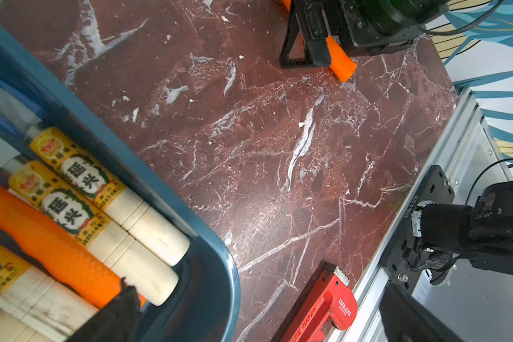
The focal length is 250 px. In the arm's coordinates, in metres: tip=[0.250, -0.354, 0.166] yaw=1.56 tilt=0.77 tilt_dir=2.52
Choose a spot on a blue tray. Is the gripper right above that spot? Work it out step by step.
Blue tray: pixel (184, 334)
Where the gripper would land: (187, 241)
Gap right in the picture ≈ -0.002 m
Gap up in the picture ≈ -0.061 m
Picture right, in the arm's axes = (cos(yaw), sin(yaw)) = (cos(1.56), sin(1.56)) = (0.011, 1.000)
Picture up, in the arm's axes = (-sin(yaw), cos(yaw)) = (-1.000, 0.011)
Move = gap right × picture right + gap up × picture up = -0.002 × (0.011, 1.000) + (-0.061) × (-1.000, 0.011) = (0.061, -0.003) m
New position = tip + move = (0.250, -0.354) + (0.061, -0.003) = (0.311, -0.357) m
Length of the move = √(0.061² + (-0.003)²) = 0.061 m
Lined up (within 0.02 m)? 0.061 ≥ 0.02, so no
